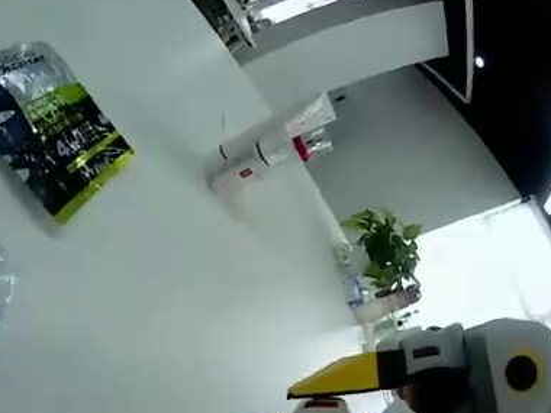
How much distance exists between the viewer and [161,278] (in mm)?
235

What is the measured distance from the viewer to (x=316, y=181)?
3224 millimetres

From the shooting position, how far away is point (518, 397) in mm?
109

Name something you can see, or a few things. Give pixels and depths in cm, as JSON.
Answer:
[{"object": "white table", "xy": [125, 348], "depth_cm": 16.6}, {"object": "potted plant", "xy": [383, 249], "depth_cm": 116.6}]

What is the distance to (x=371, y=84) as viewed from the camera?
357.9cm

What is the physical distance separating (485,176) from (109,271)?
127.52 inches

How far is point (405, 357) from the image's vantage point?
0.474 ft

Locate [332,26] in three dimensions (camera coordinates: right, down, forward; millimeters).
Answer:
(441, -1667, 2406)

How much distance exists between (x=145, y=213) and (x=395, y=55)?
3.102 m

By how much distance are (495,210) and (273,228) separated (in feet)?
8.886

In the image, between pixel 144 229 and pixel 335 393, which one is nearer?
pixel 335 393

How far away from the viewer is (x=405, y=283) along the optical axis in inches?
46.07

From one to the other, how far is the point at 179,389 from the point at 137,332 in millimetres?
53

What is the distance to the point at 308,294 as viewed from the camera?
0.602 m

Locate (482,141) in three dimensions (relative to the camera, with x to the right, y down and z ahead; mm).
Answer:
(2149, -840, 2721)

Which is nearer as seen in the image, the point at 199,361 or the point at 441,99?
the point at 199,361

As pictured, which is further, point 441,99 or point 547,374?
point 441,99

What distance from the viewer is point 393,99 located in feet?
11.007
